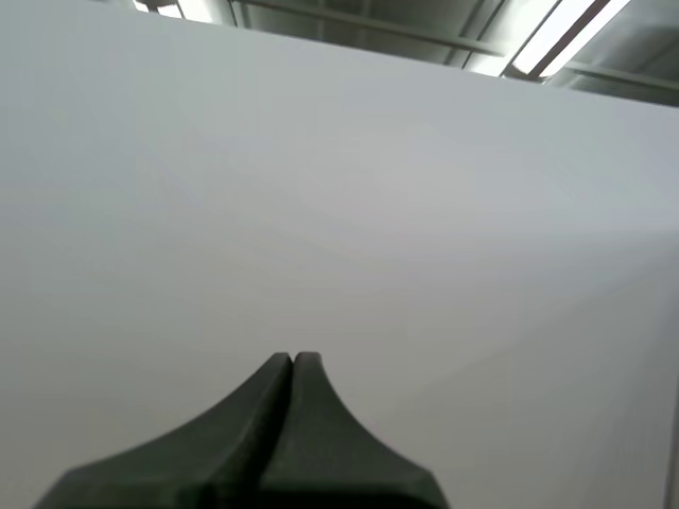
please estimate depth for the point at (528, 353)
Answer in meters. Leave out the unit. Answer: 0.464
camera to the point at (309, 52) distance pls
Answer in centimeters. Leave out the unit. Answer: 46.8
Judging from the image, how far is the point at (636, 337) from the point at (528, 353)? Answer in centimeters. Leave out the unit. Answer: 12.8
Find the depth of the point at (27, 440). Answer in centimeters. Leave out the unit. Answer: 43.5
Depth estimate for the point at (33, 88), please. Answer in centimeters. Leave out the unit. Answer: 45.4
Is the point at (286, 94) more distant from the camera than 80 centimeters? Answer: No.
